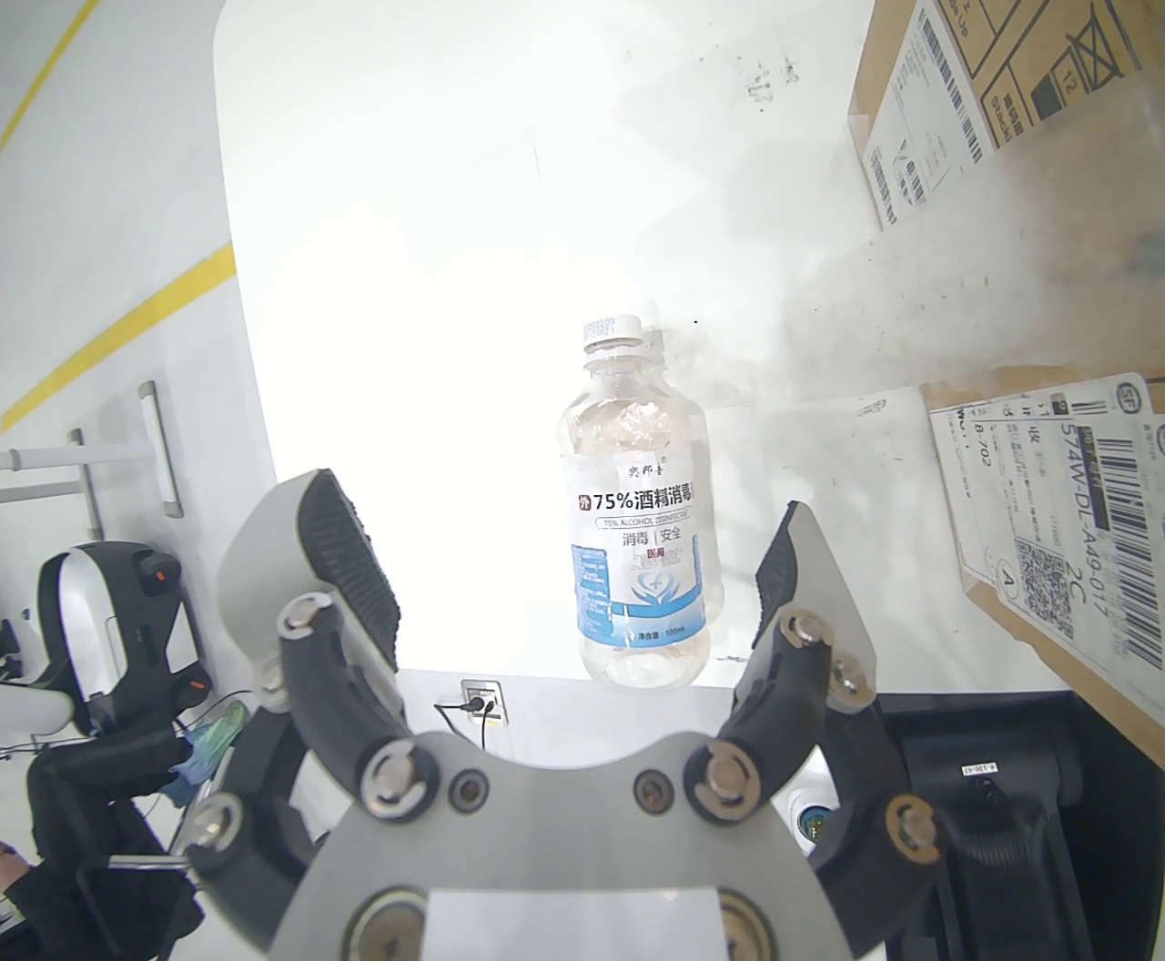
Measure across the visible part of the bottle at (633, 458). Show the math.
Physical size ≈ 17.4 cm
Edges: (619, 316), (656, 689)
Apparent size = √((656 − 619)² + (689 − 316)²) = 375 px
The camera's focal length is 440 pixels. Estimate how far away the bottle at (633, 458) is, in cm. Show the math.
Distance = focal length × physical size ÷ apparent size = 440 × 17.4 ÷ 375 = 20.4 cm
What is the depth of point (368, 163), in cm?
28.7
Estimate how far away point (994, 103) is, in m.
0.097
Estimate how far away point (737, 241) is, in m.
0.214
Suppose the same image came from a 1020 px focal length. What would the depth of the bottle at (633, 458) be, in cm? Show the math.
Distance = focal length × physical size ÷ apparent size = 1020 × 17.4 ÷ 375 = 47.3 cm
